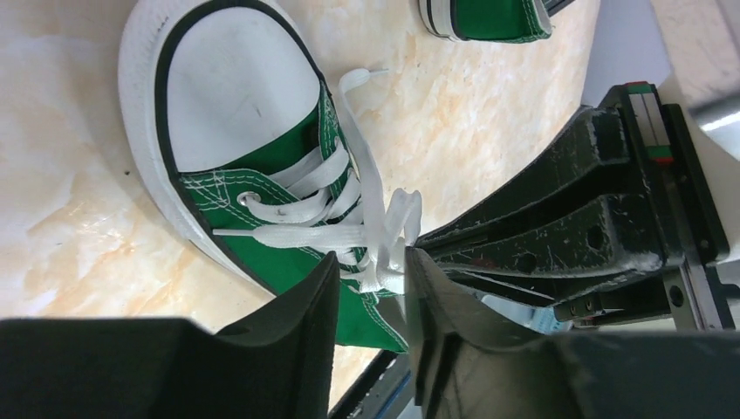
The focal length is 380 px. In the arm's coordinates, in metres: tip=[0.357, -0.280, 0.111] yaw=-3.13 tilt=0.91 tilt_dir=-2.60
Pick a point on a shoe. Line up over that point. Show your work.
Shoe: at (502, 21)
Spot straight below the gripper: (317, 228)
Offset right in the image ≈ 0.154 m
Offset up in the image ≈ 0.086 m
Image right, in the arm's axes = (cos(yaw), sin(yaw)) = (cos(-3.13), sin(-3.13)) = (-1.000, -0.012)
Image up, in the arm's axes = (-sin(yaw), cos(yaw)) = (0.012, -1.000)
Move = offset right × image right + offset up × image up = 0.154 × (-1.000, -0.012) + 0.086 × (0.012, -1.000) = (-0.153, -0.088) m
Target = tip + move = (0.357, -0.280) + (-0.153, -0.088) = (0.204, -0.368) m
Length of the move = √((-0.153)² + (-0.088)²) = 0.177 m
Lined up already (within 0.02 m)? 0.177 ≥ 0.02, so no
